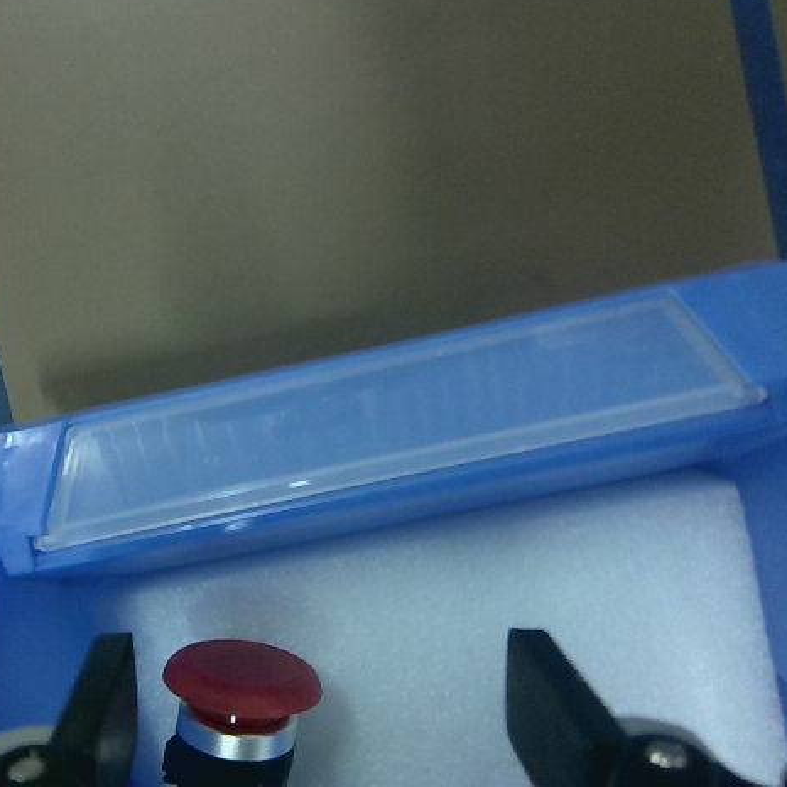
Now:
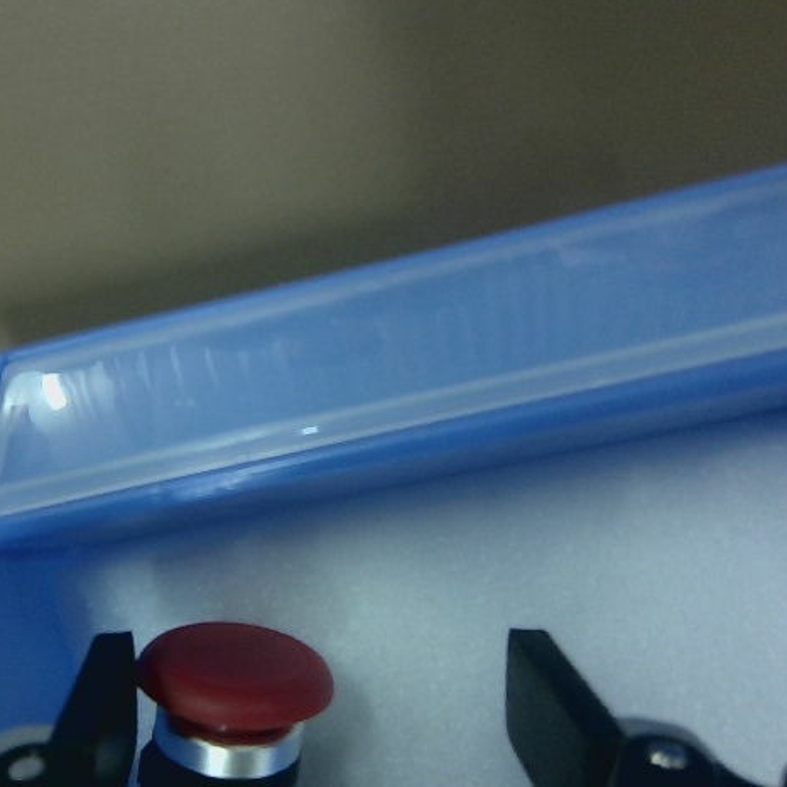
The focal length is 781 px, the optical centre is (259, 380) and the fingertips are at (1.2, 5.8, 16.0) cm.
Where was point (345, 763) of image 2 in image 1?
[332, 759]
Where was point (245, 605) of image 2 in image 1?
[251, 626]
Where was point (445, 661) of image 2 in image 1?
[413, 672]
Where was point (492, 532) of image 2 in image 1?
[453, 565]
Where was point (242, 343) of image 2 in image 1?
[250, 413]
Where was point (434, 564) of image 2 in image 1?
[405, 593]
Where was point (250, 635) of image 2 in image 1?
[255, 649]
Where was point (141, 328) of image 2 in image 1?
[173, 400]
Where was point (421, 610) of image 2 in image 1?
[394, 630]
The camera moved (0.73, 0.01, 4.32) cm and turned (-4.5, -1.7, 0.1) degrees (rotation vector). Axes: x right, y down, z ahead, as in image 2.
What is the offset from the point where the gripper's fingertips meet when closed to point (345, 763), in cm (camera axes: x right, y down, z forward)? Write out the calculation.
In image 1: (332, 759)
Lens distortion: small
Without the rotation = (332, 759) rotated by (4.5, 1.7, -0.1) degrees = (353, 687)
Disparity in y = 687 − 763 = -76 px
Pixels from centre = 687 − 380 = 307 px
Depth = (focal length × move down − pixels from centre × move ahead) ÷ disparity = (781 × 0.01 − 307 × 4.32) ÷ (-76) = (7.81 − 1326.24) ÷ (-76) = -1318.43 ÷ (-76) = 17.3 cm
Right of the camera = (x − centre x) × depth ÷ focal length = (345 − 259) × 17.3 ÷ 781 = 1.9 cm
Down from the camera = (y − centre y) × depth ÷ focal length = (763 − 380) × 17.3 ÷ 781 = 8.5 cm
Offset = (right, down, depth) − fingertips = (1.9, 8.5, 17.3) − (1.2, 5.8, 16.0) = (0.7, 2.7, 1.3) cm
Between the fingers? no
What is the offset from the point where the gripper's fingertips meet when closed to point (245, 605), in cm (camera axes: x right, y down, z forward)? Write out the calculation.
In image 1: (251, 626)
Lens distortion: small
Without the rotation = (251, 626) rotated by (4.5, 1.7, -0.1) degrees = (274, 560)
Disparity in y = 560 − 605 = -45 px
Pixels from centre = 560 − 380 = 180 px
Depth = (focal length × move down − pixels from centre × move ahead) ÷ disparity = (781 × 0.01 − 180 × 4.32) ÷ (-45) = (7.81 − 777.6) ÷ (-45) = -769.79 ÷ (-45) = 17.1 cm
Right of the camera = (x − centre x) × depth ÷ focal length = (245 − 259) × 17.1 ÷ 781 = -0.3 cm
Down from the camera = (y − centre y) × depth ÷ focal length = (605 − 380) × 17.1 ÷ 781 = 4.9 cm
Offset = (right, down, depth) − fingertips = (-0.3, 4.9, 17.1) − (1.2, 5.8, 16.0) = (-1.5, -0.9, 1.1) cm
Between the fingers? maybe
